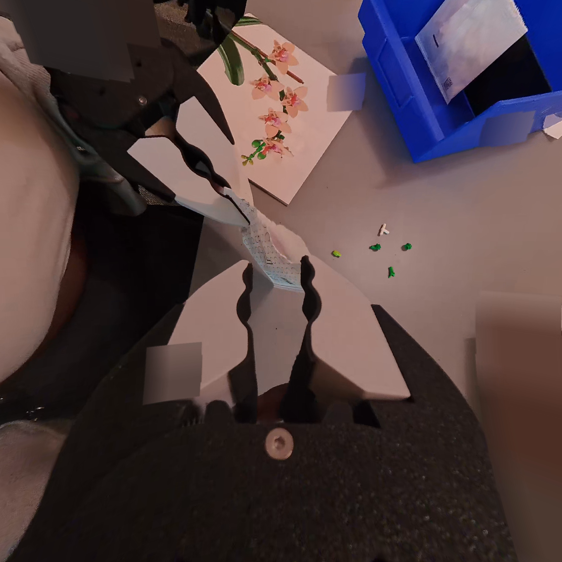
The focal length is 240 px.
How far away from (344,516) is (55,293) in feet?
0.772

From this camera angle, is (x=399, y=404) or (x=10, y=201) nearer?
(x=399, y=404)

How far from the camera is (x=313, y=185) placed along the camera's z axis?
275 millimetres

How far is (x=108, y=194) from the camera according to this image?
0.986 feet

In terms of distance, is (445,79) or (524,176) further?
(524,176)

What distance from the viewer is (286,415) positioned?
218 mm

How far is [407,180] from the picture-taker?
0.989 feet

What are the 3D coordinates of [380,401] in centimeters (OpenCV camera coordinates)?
(2.6, 3.1, 6.1)

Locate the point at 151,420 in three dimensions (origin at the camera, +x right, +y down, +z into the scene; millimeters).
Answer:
(-31, 33, 57)

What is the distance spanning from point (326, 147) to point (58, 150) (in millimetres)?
259

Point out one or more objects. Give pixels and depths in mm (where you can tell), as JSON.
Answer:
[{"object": "white bag", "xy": [468, 45], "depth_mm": 289}, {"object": "orchid booklet", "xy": [273, 121], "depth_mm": 279}, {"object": "blue bin", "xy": [441, 115]}]

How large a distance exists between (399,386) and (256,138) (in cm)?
28.9

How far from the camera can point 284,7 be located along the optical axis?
317 millimetres

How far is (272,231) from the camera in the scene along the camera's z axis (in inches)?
6.22

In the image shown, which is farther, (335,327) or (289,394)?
(289,394)

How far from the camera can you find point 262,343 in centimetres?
23.0

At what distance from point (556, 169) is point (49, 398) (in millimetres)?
731

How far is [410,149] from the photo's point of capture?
0.985ft
